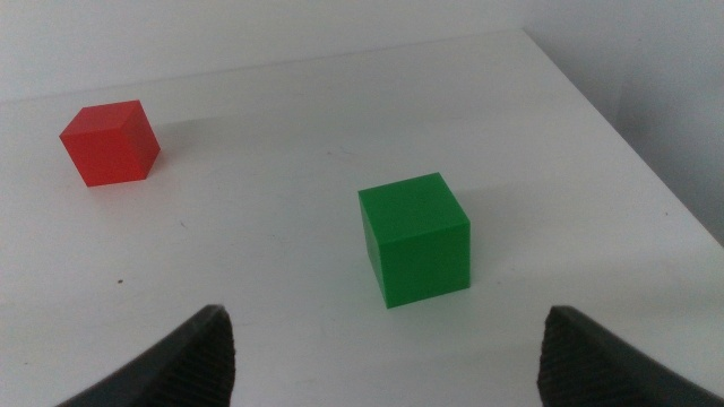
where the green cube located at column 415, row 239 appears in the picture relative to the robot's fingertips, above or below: above
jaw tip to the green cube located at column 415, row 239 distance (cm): 14.9
